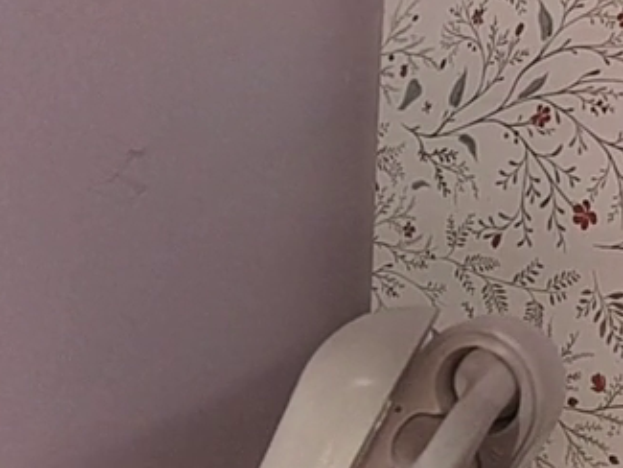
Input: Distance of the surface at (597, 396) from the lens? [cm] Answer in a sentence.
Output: The surface at (597, 396) lies at roughly 36 cm from the camera.
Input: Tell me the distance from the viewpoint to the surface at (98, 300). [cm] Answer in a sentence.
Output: The range from the camera to the surface at (98, 300) is 53 cm.
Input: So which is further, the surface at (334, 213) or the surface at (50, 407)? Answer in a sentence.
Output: For the surface at (334, 213) versus the surface at (50, 407), the deeper object is the surface at (334, 213).
